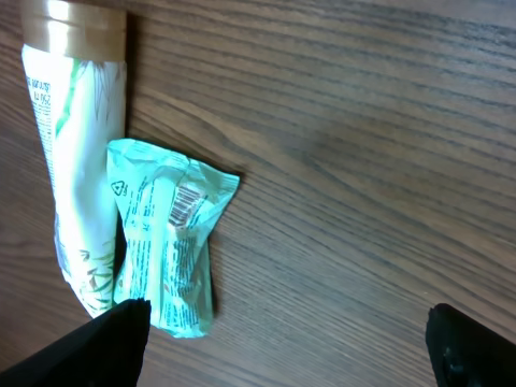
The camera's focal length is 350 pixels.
Q1. To push the teal packet at pixel [173, 191] off the farther of the photo's left and right edges, which side of it do I poke, left or right?
A1. Left.

Q2. Which side of the gold cap at pixel [74, 30], right or left in the image, would need padding to protect it from a sideways knock against the teal packet at pixel [173, 191]?
A2. Right.

Q3. In an image editor, if I drag the gripper horizontally until it overlaps the gold cap at pixel [74, 30], which direction, right or left, do I drag?
A3. Left.

